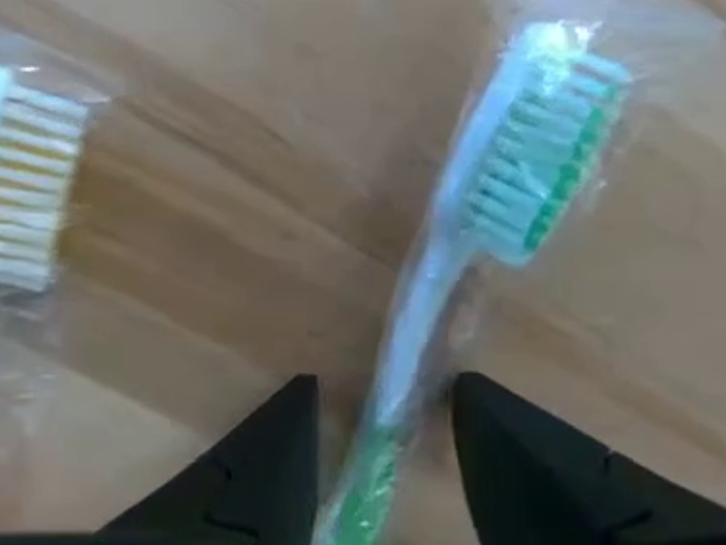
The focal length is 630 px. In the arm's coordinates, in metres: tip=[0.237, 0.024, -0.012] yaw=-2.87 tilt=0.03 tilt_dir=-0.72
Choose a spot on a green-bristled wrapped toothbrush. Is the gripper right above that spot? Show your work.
Green-bristled wrapped toothbrush: at (427, 285)
Where the gripper would land: (397, 395)
Offset right in the picture: about 0.004 m
Offset up in the picture: about 0.021 m
Picture right, in the arm's axes = (cos(yaw), sin(yaw)) = (cos(-2.87), sin(-2.87)) = (-0.963, -0.268)
Picture up, in the arm's axes = (-sin(yaw), cos(yaw)) = (0.268, -0.963)
Move = offset right * picture right + offset up * picture up = 0.004 * (-0.963, -0.268) + 0.021 * (0.268, -0.963) = (0.002, -0.021) m
New position = tip + move = (0.237, 0.024) + (0.002, -0.021) = (0.239, 0.003) m
Length of the move = sqrt(0.002^2 + (-0.021)^2) = 0.021 m
Lined up (within 0.02 m)? 0.021 >= 0.02, so no
